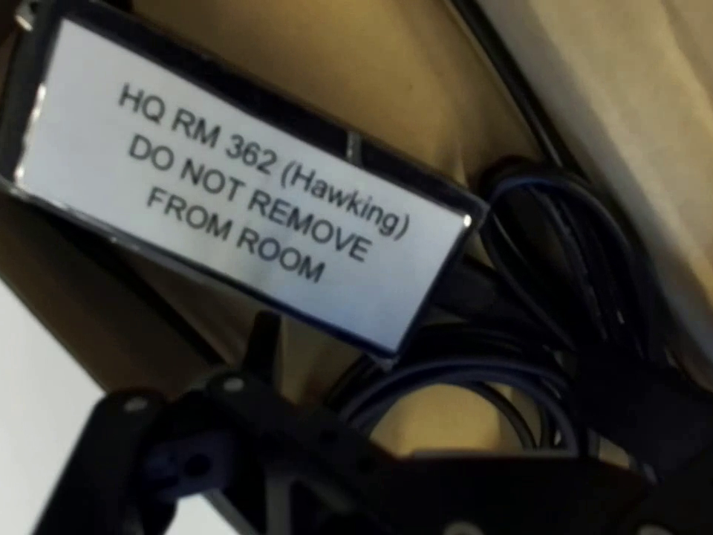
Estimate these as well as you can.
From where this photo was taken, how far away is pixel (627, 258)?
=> The camera is 14.8 centimetres from pixel (627, 258).
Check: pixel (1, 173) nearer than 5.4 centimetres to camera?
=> No
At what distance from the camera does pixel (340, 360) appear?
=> Around 17.2 centimetres.
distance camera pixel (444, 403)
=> Looks like 17.7 centimetres.
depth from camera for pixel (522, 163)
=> It's about 14.9 centimetres away.
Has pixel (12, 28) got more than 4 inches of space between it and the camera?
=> Yes
